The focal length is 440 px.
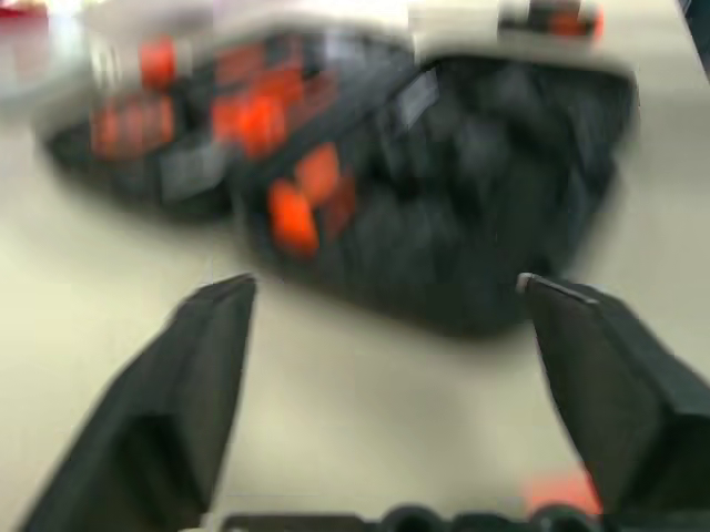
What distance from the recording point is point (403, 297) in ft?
0.489

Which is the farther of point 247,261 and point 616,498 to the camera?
point 247,261

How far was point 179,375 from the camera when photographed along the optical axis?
0.065 meters

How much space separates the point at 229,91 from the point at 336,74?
69 millimetres

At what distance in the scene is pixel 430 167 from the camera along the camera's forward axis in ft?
0.680

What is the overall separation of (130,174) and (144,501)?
17.6cm

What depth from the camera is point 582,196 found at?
7.13 inches

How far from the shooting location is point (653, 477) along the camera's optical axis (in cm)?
6.3

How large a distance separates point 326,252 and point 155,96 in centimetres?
17.9

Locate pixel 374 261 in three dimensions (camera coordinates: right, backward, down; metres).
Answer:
(0.007, -0.161, -0.003)

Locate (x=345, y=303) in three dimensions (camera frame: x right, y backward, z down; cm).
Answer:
(-0.4, -16.6, 1.3)

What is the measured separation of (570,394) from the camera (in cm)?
8.0

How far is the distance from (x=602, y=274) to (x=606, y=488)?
12.4 centimetres

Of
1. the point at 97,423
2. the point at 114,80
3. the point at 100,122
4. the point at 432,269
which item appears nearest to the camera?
the point at 97,423

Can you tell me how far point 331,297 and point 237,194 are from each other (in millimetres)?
65

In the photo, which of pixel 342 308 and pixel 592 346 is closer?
pixel 592 346

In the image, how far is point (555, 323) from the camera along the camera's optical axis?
0.087 meters

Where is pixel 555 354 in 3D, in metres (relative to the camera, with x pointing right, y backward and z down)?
(0.040, -0.087, 0.017)

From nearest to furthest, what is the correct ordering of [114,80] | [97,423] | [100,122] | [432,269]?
[97,423] < [432,269] < [100,122] < [114,80]

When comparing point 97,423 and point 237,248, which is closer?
point 97,423

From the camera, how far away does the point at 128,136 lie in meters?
0.230

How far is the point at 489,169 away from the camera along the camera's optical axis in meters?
0.206
